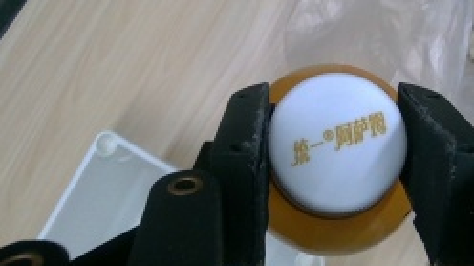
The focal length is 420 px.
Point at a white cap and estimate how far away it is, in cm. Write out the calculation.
Position in the image: (339, 144)
Endpoints: (338, 73), (338, 215)
Size in the image = 215 - 73 = 142 px
True size ≈ 3.1 cm
Distance = focal length × true size / size in the image = 420 × 3.1 / 142 = 9.2 cm
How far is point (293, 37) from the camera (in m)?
0.35
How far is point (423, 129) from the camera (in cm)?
8.8
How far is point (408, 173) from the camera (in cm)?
9.5
